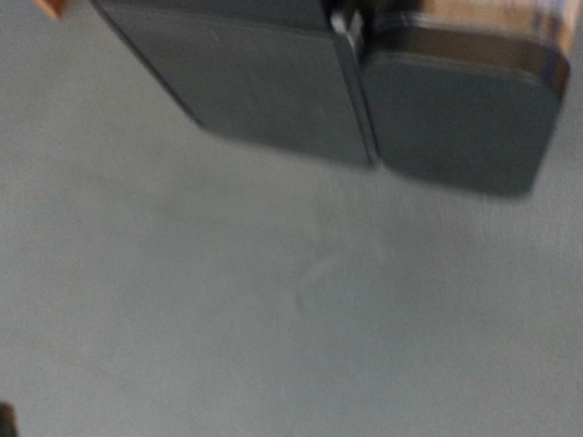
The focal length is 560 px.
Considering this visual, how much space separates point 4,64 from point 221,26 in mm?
446

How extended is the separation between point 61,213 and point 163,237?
0.338 ft

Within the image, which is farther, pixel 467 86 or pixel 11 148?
pixel 11 148

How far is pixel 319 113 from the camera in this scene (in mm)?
274

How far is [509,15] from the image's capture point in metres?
0.203

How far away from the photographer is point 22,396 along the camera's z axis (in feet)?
1.443

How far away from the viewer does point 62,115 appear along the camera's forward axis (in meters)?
0.523

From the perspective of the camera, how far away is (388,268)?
0.398 metres

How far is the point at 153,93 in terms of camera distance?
501 millimetres

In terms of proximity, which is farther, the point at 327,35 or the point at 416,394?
the point at 416,394

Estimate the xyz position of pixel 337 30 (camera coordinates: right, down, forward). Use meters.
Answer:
(0.013, -0.068, 0.204)

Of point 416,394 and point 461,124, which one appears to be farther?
point 416,394

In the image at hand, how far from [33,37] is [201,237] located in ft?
1.010

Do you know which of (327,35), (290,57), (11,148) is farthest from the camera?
(11,148)

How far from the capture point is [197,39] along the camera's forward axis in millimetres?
244

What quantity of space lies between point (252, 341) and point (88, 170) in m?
0.219

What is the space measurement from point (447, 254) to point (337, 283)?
80 millimetres

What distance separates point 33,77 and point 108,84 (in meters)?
0.093

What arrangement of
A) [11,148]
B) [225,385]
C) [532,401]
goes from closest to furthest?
[532,401], [225,385], [11,148]

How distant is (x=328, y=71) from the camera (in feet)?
0.764

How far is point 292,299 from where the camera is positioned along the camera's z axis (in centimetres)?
40.7

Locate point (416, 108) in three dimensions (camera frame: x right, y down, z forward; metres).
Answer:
(0.049, -0.047, 0.238)

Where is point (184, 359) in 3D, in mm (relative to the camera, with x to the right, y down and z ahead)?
(-86, 105, 414)
